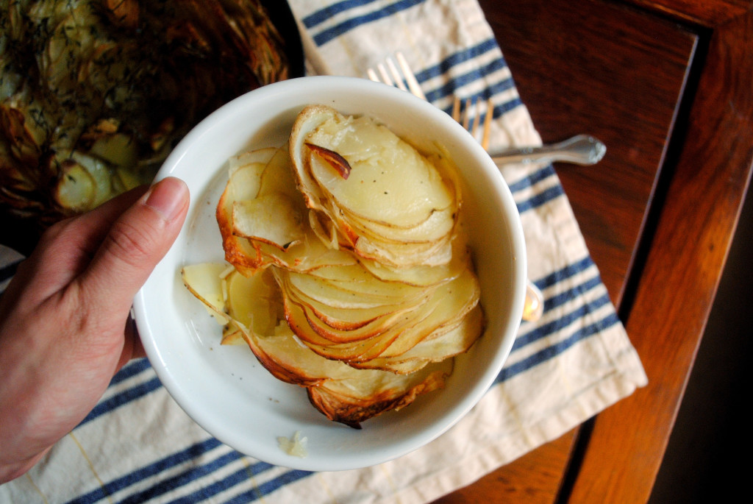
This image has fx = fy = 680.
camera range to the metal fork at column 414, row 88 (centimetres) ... 36.1
